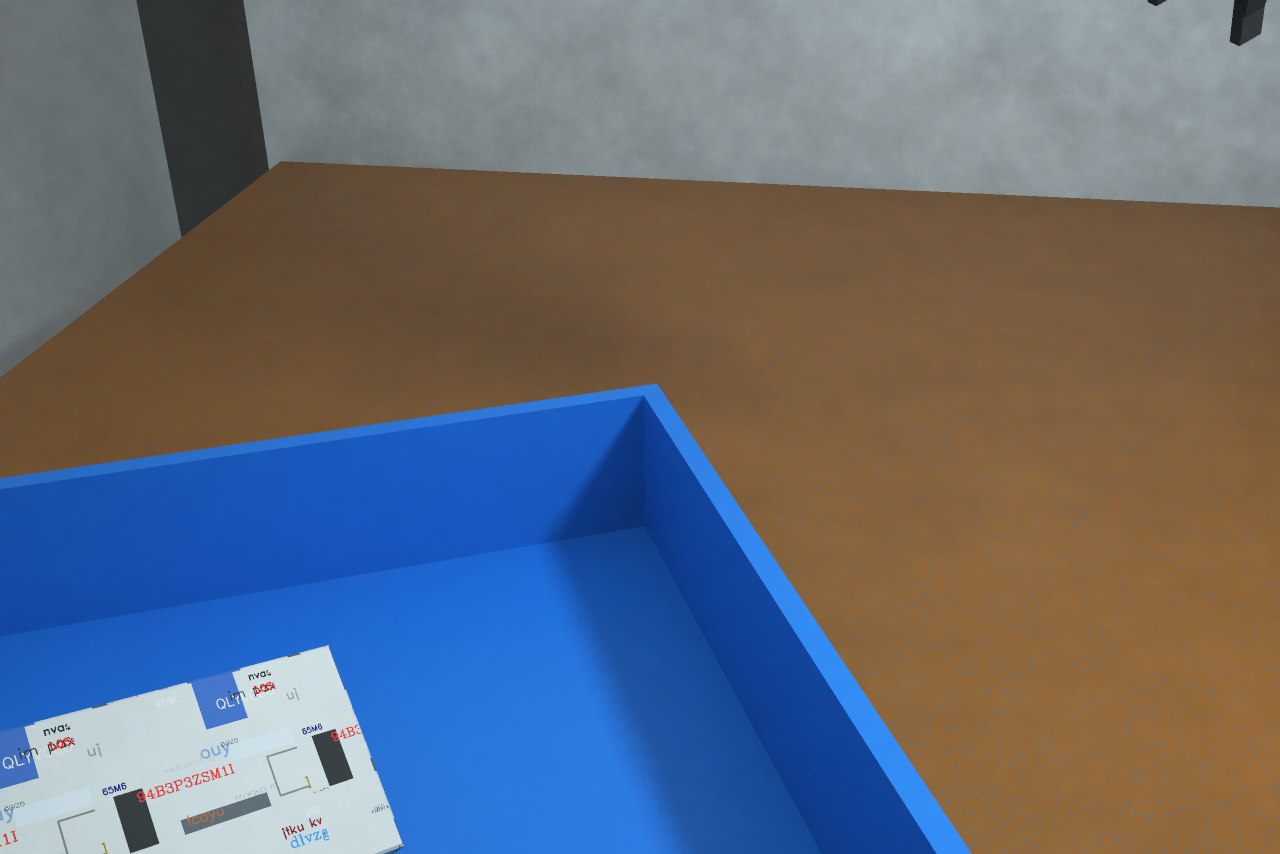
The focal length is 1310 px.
Depth estimate for the point at [534, 550], please. Use a full sentence.
=> The camera sees the point at [534, 550] at a depth of 61.9 centimetres.
Of the point at [322, 671] and the point at [1011, 215], which has the smaller depth? Use a full sentence.
=> Measured from the camera, the closer of the point at [322, 671] and the point at [1011, 215] is the point at [322, 671].
Estimate depth: the point at [340, 721]. Tell me briefly.
=> The point at [340, 721] sits 38.7 centimetres from the camera.
